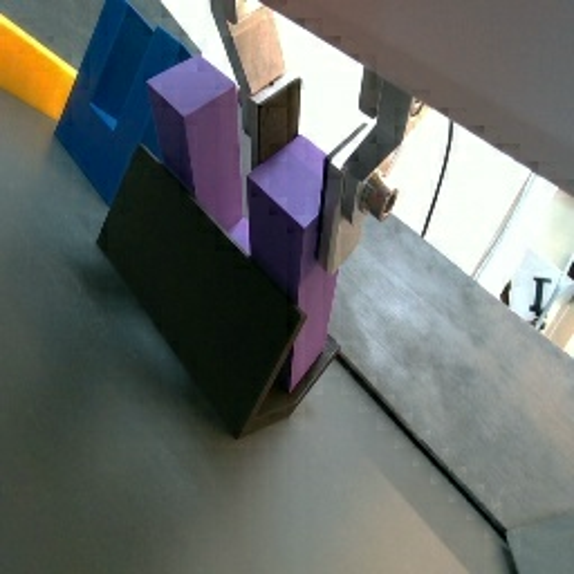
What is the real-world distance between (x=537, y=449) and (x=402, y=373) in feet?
0.43

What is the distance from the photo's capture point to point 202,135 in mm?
160

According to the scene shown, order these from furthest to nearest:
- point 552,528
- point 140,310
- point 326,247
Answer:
point 552,528
point 140,310
point 326,247

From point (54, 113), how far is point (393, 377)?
1.240 ft

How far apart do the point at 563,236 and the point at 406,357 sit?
3.02 meters

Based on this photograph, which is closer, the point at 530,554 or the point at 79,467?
the point at 79,467

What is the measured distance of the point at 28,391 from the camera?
0.10 meters

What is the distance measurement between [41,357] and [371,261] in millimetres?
379

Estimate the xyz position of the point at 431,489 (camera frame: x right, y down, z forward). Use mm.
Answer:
(116, 115, 266)

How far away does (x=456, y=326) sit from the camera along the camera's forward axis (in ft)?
1.30

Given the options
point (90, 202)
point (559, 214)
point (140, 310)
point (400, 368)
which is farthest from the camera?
point (559, 214)

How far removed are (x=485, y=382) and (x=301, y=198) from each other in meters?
0.33

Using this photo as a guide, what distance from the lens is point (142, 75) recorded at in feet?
0.81

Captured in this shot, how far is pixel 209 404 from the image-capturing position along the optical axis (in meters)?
0.15

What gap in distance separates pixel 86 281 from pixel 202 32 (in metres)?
0.70

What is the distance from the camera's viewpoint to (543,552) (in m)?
0.25

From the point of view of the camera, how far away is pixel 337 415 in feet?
0.82

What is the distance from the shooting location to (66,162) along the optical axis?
26.2 cm

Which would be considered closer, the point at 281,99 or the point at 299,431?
the point at 281,99

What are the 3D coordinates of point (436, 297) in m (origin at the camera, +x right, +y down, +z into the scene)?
(0.185, 0.007, 0.416)

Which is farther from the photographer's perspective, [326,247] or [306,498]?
[306,498]

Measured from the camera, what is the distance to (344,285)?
413mm

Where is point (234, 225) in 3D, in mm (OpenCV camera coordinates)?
(-27, -28, 205)
